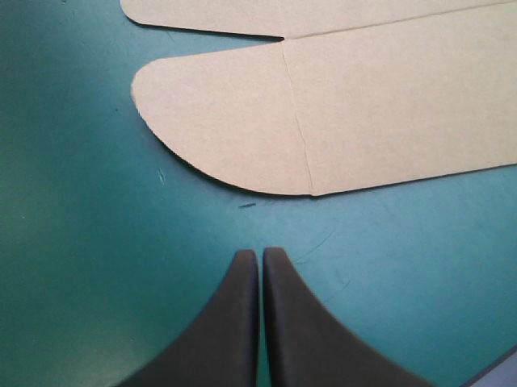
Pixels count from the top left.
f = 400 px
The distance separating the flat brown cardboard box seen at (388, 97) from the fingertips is 6in.
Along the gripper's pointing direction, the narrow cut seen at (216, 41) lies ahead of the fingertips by 6in.
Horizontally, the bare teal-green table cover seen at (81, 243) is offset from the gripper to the left.
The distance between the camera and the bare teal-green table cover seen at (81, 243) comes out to 9in.
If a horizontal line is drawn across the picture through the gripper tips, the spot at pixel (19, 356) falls below it.
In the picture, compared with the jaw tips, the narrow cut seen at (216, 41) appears higher.
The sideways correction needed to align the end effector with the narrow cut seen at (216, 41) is 1in to the left.
